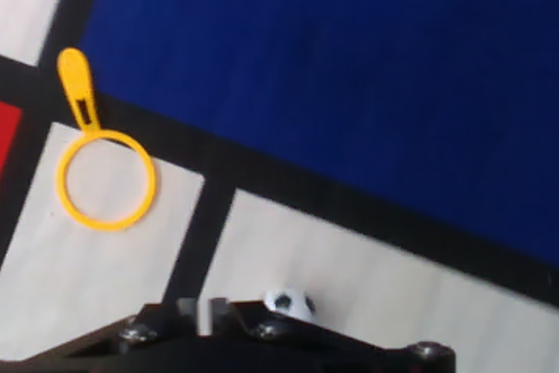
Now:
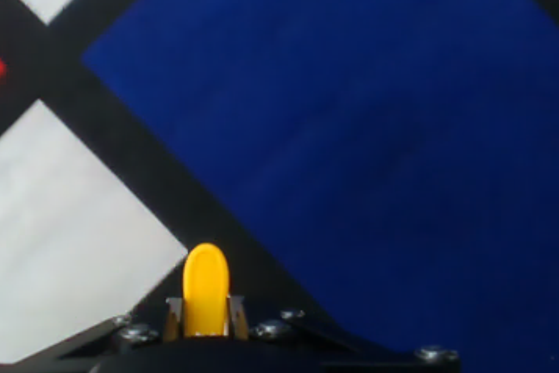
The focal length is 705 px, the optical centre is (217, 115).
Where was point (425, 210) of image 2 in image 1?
[397, 162]
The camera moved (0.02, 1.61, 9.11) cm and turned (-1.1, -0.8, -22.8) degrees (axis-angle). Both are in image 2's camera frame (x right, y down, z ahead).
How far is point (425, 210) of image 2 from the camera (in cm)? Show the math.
Match in image 1: (397, 162)
Lens distortion: small
With the camera's turn undone = (397, 162) rotated by (1.1, 0.8, 22.8) degrees = (377, 217)
Shift in x = 377 - 425 = -48 px
Pixels from centre = 377 - 217 = 160 px
Depth = (focal length * move right - pixels from centre * move ahead) / shift = (705 * 0.02 - 160 * 9.11) / (-48) = (14.1 - 1457.6) / (-48) = -1443.5 / (-48) = 30.1 cm
